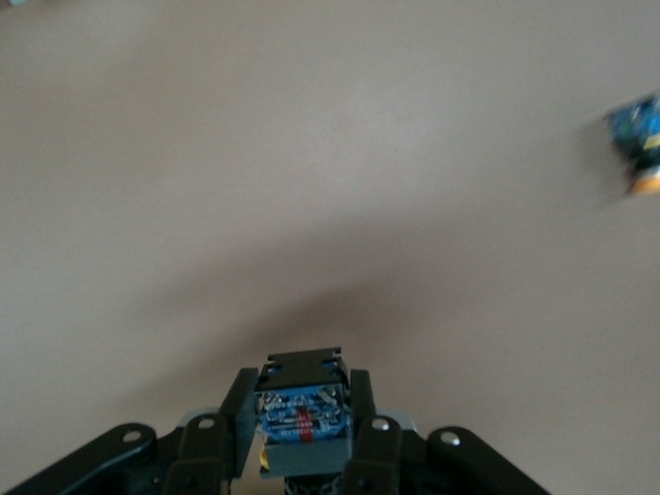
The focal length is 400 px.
Q1. Give me the range from the camera to the surface at x=152, y=35. Report lengths in inches.
A1. ~15 in

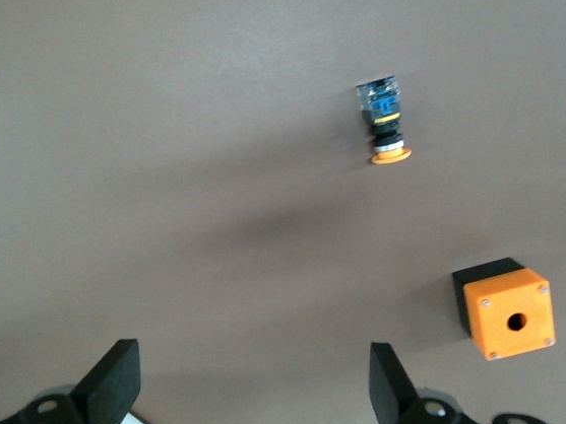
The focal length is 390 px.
Q2. Give me the range from the camera to the surface at x=212, y=185. Report lengths in inches.
A2. ~17 in

